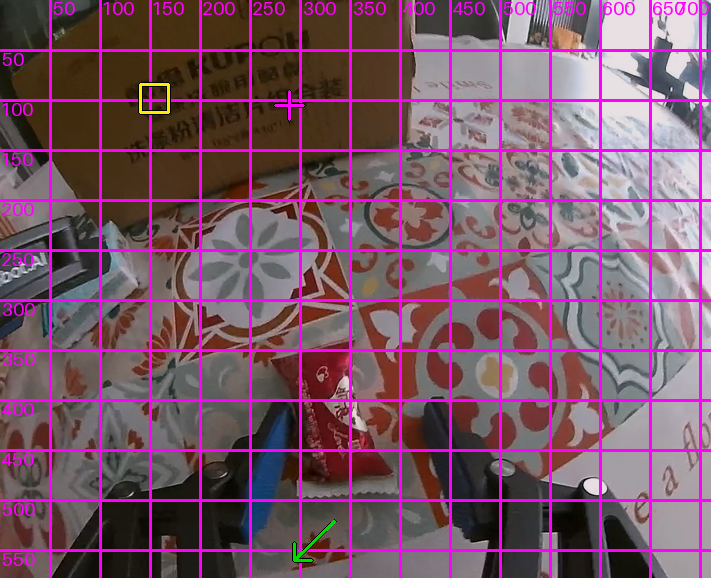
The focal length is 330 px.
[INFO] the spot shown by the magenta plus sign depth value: 16.8 centimetres
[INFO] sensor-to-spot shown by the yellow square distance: 13.2 centimetres
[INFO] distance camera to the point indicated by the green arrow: 9.0 centimetres
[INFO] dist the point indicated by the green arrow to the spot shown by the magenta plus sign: 22.5 centimetres
